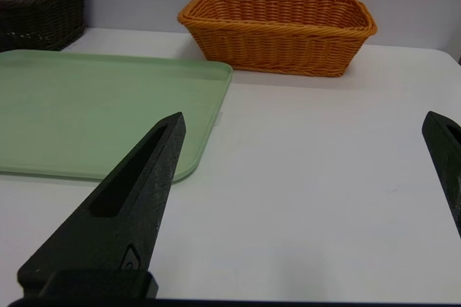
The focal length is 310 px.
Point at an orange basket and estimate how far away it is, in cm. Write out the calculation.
Location: (277, 32)
Endpoints: (186, 28), (367, 39)
Apparent size = √((367 - 186)² + (39 - 28)²) = 181 px
Real size ≈ 25.8 cm
Distance from the camera = focal length · real size / apparent size = 310 · 25.8 / 181 = 44.2 cm
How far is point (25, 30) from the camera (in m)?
0.485
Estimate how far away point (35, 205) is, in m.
0.274
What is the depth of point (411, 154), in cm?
35.3
